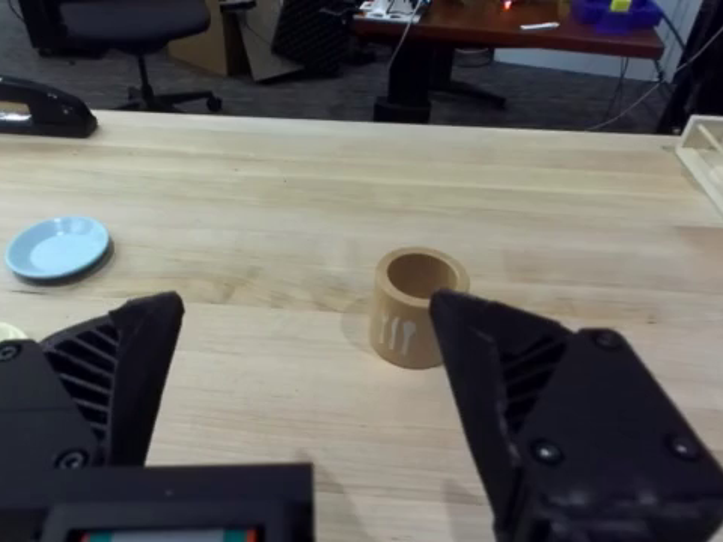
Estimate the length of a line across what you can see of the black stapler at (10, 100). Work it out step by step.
Physical size: about 6.1 cm
Edge pixels: (8, 133), (13, 76)
Apparent size = sqrt((13 - 8)^2 + (133 - 76)^2) = 57 px
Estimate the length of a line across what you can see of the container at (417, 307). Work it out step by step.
Physical size: about 7.9 cm
Edge pixels: (391, 362), (433, 249)
Apparent size = sqrt((433 - 391)^2 + (362 - 249)^2) = 121 px
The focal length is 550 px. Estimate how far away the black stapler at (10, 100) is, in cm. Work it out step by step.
Depth = focal length * physical size / apparent size = 550 * 6.1 / 57 = 58.9 cm
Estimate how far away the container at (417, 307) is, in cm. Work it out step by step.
Depth = focal length * physical size / apparent size = 550 * 7.9 / 121 = 35.9 cm
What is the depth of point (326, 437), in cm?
32.4
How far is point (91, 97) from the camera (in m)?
2.891
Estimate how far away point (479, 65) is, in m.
3.088
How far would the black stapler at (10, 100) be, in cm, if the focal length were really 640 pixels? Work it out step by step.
Depth = focal length * physical size / apparent size = 640 * 6.1 / 57 = 68.5 cm
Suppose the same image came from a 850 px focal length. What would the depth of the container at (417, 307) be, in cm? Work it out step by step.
Depth = focal length * physical size / apparent size = 850 * 7.9 / 121 = 55.5 cm
